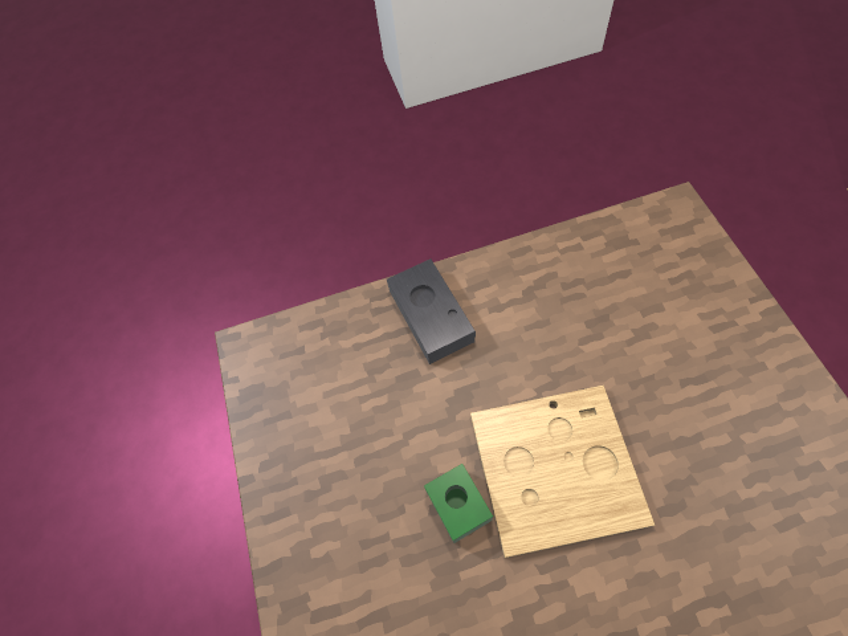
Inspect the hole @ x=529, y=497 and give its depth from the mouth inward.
0.7 cm
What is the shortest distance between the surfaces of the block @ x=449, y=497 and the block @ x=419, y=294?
17.1 cm
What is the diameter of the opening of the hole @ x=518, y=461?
4.2 cm
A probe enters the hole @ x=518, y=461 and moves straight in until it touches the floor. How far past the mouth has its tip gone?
0.5 cm
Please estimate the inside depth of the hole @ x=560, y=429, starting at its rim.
0.5 cm
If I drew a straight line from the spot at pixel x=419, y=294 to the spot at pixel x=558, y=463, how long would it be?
33.5 cm
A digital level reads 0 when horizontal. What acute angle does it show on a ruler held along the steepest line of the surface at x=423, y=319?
0 degrees
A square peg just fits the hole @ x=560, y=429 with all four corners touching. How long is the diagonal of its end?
3.5 cm
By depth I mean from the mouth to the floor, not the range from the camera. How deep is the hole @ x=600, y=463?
0.6 cm
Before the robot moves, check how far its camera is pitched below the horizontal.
63 degrees
